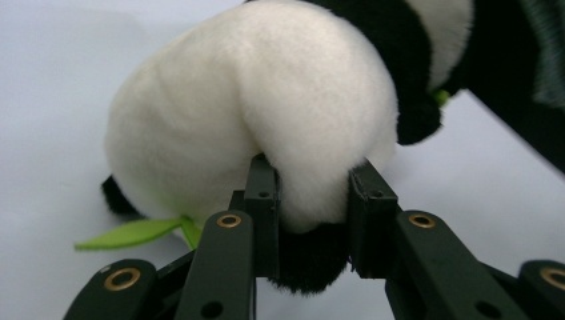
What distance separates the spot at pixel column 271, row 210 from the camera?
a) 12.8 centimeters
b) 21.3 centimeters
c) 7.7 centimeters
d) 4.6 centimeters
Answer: c
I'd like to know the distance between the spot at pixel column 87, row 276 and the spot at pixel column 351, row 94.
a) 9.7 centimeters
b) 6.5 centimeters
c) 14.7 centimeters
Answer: c
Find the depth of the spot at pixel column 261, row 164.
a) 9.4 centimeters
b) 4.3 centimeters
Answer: a
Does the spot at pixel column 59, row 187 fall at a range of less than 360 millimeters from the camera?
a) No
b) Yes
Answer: b
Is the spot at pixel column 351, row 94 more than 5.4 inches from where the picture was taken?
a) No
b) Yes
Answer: a
